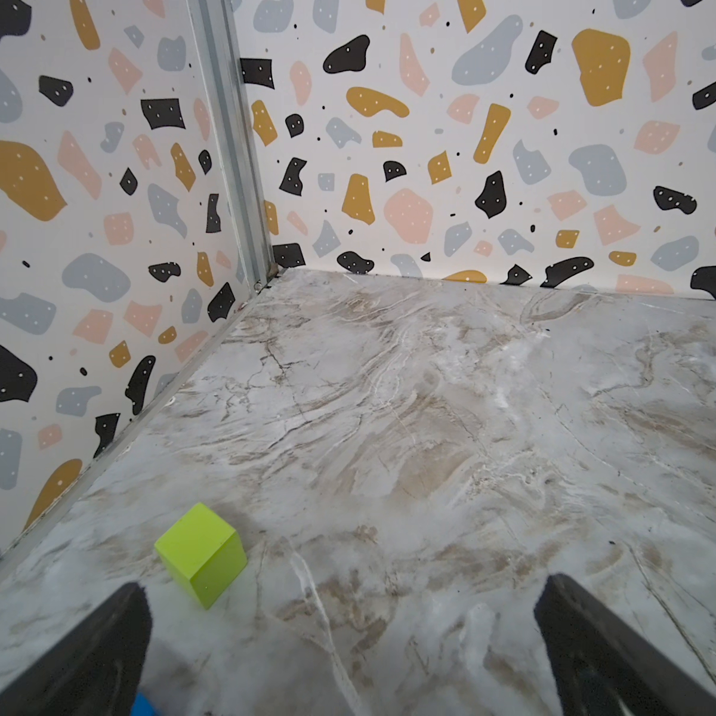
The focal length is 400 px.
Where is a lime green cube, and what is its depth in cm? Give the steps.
Position in the image: (202, 555)
Edge pixels: (174, 524), (232, 582)
Span in pixels = sqrt((232 - 174)^2 + (582 - 524)^2) = 82 px
Actual span: about 4.1 cm
Depth = focal length * actual span / span in pixels = 400 * 4.1 / 82 = 20.0 cm
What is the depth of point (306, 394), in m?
0.326
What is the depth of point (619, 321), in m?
0.374
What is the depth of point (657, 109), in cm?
36.0
